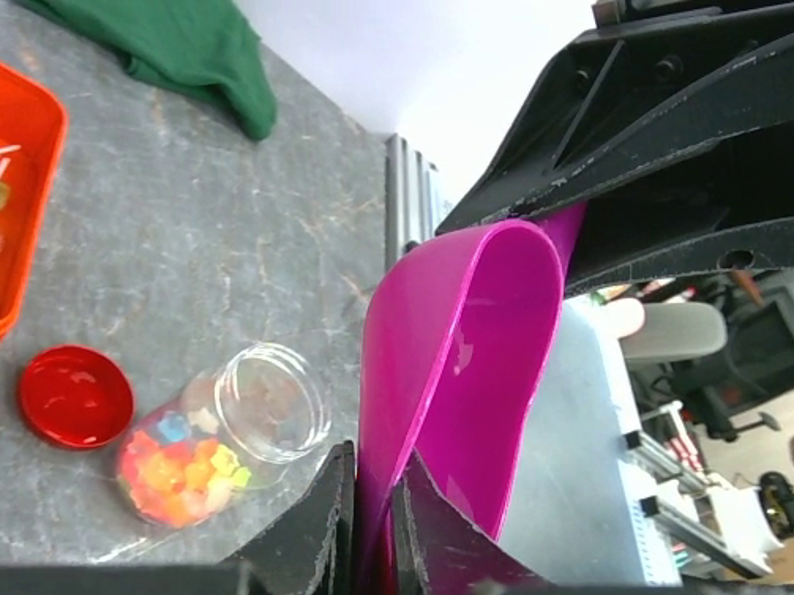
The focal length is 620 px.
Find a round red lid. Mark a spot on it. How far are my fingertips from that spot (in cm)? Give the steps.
Where the fingertips would meet: pixel (374, 458), depth ~ 14.9 cm
Round red lid: pixel (76, 395), depth ~ 37.1 cm
Forward = object depth - fingertip depth = 37.1 - 14.9 = 22.2 cm
Right of the fingertips ~ -18.2 cm
Down from the fingertips ~ -1.0 cm
Distance = sqrt(forward**2 + right**2 + down**2) = sqrt(22.2**2 + (-18.2)**2 + (-1.0)**2) = 28.7 cm
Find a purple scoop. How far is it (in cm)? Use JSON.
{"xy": [486, 324], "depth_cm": 19.1}
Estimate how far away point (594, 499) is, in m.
0.817
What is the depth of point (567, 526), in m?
0.737
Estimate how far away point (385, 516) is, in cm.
10.3
